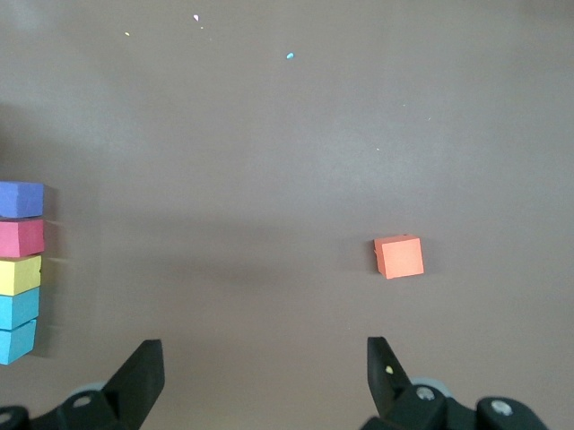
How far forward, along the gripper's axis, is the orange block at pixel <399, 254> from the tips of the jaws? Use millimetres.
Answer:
391
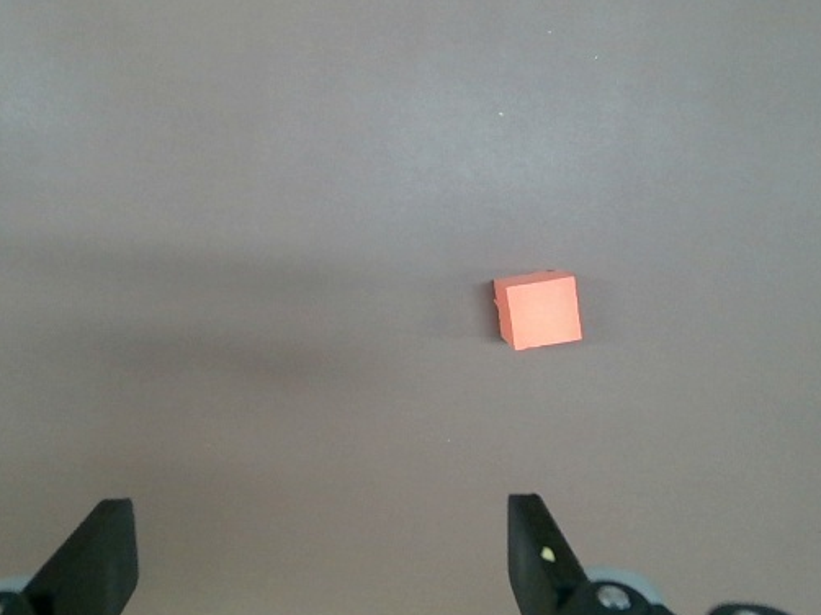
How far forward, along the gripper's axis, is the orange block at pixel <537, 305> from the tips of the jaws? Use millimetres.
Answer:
398
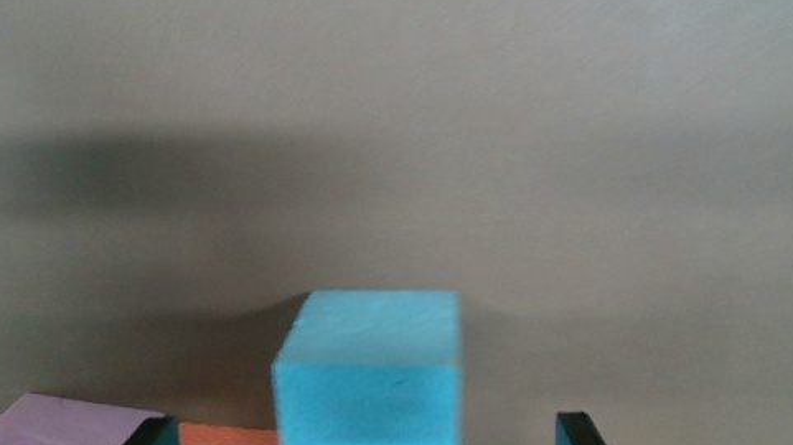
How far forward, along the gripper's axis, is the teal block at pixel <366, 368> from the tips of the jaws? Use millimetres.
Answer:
28
